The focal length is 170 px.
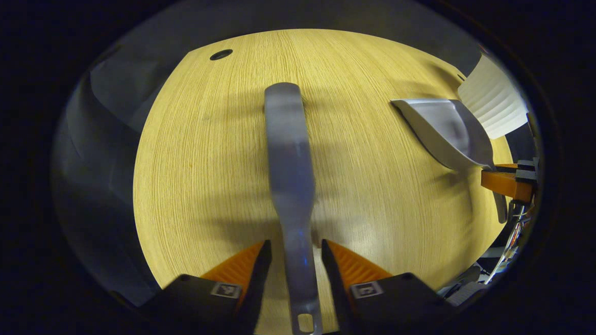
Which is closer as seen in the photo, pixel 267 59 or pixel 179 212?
pixel 179 212

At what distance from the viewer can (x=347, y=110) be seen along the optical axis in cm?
20.3

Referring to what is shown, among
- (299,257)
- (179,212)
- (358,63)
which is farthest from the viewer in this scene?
(358,63)

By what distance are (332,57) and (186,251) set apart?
1.417ft

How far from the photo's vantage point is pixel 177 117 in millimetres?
210

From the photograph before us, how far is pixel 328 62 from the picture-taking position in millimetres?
238

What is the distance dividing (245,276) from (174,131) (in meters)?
0.253

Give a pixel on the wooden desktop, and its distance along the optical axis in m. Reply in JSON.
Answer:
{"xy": [209, 191], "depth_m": 0.178}

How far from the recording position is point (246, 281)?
6.5 centimetres

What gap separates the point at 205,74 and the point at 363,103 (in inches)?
11.80

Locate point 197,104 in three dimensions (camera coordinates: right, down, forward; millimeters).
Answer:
(-166, -120, 217)

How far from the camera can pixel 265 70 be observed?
232 mm

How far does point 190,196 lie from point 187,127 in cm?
11.9

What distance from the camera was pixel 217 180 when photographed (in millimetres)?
182

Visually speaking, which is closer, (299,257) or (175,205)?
(299,257)

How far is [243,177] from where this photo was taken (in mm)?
181

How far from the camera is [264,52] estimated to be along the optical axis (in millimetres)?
253

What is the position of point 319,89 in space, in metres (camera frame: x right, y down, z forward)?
(0.030, -0.128, 0.214)
